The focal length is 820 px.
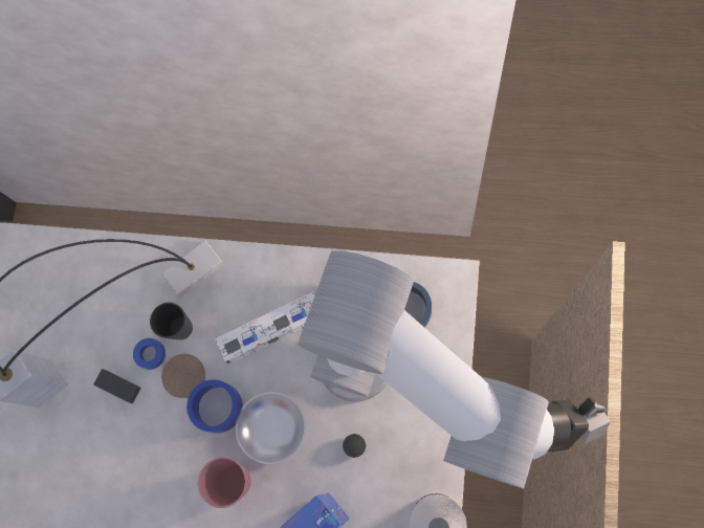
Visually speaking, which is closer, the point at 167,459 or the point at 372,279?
the point at 372,279

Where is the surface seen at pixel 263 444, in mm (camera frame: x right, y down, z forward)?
(-166, 339, 1539)

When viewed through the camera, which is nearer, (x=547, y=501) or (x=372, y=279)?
(x=372, y=279)

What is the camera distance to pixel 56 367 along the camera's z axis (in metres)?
1.610

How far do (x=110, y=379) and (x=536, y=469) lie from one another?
114.8 centimetres

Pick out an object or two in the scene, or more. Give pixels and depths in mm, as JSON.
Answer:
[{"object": "bowl", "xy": [270, 427], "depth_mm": 1546}, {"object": "cup", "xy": [223, 482], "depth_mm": 1528}]

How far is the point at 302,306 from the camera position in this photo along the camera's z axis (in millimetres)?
1563

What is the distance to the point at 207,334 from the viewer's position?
1.605 metres

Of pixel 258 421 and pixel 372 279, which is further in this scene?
pixel 258 421

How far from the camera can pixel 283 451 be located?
1.527 metres

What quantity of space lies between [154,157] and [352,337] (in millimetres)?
1420

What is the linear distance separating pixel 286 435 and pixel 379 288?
2.270ft

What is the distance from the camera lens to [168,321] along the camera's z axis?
62.88 inches

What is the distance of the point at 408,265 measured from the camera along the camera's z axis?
63.21 inches

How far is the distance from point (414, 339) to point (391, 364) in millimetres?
39

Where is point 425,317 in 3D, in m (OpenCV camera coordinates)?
(0.137, 0.100, 1.528)

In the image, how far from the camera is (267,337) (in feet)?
5.095

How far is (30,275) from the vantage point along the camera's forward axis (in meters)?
1.667
